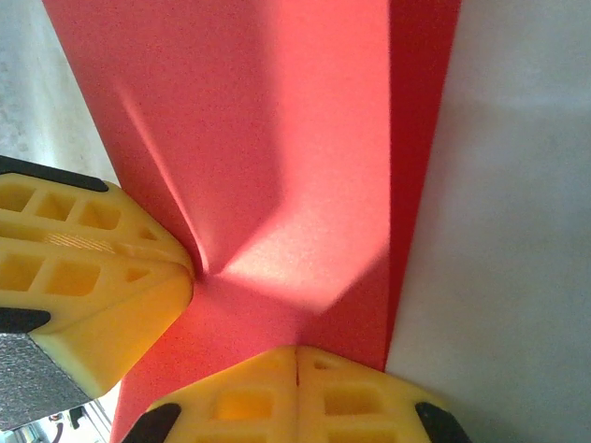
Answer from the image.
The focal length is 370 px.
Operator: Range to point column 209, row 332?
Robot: Roughly 11.2 cm from the viewpoint.
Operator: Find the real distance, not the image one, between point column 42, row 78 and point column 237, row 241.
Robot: The distance is about 14.0 cm.
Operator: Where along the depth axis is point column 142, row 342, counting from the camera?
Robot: About 10.1 cm from the camera.
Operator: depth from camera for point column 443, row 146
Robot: It's roughly 5.4 cm from the lens.
